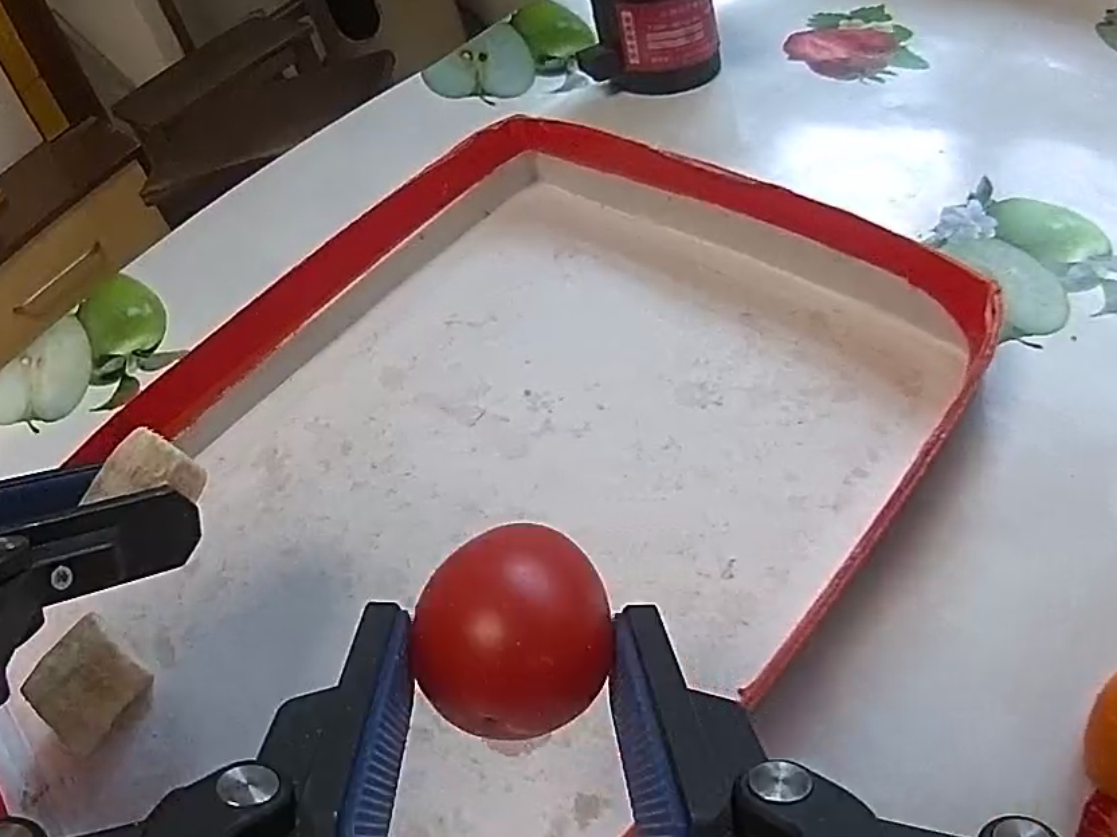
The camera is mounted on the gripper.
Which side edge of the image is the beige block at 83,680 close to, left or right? left
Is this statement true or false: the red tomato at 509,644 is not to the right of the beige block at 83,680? false
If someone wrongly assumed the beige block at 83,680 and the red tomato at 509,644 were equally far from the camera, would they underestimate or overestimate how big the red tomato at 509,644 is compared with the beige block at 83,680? overestimate
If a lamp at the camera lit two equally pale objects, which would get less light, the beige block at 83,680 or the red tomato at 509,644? the beige block
